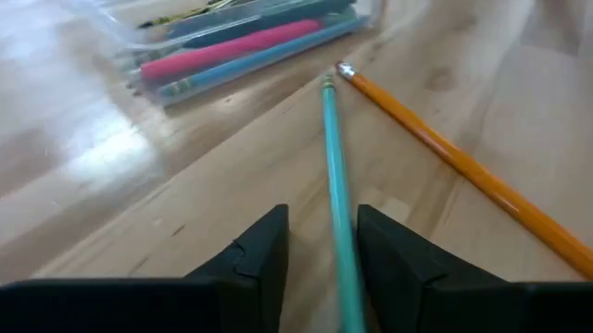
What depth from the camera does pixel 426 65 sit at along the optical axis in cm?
20.2

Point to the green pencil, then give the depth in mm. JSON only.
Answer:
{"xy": [335, 176], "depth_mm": 127}

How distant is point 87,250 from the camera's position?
104 millimetres

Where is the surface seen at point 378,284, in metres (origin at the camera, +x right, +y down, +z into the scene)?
(0.023, 0.033, 0.085)

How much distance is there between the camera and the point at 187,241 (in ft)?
0.351

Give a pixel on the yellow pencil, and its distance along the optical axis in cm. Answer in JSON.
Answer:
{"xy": [463, 162], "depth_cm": 13.4}

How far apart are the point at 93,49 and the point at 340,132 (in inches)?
7.15

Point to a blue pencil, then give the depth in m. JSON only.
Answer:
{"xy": [250, 64], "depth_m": 0.189}

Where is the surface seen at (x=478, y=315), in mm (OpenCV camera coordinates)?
(28, 23, 46)

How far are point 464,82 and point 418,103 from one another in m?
0.043

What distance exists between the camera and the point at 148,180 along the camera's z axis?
0.126 meters

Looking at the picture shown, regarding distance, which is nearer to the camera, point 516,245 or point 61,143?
point 516,245

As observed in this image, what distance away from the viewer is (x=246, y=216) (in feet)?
0.377

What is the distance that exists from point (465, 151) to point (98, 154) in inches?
6.79

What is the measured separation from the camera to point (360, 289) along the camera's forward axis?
9.7 centimetres

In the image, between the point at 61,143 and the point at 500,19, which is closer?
the point at 61,143

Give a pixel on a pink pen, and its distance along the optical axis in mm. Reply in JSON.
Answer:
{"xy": [227, 54], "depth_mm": 192}

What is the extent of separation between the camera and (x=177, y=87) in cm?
16.6

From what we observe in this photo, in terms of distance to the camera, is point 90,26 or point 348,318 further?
point 90,26

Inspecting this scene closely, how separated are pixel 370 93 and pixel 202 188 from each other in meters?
0.107

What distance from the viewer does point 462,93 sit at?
179 millimetres
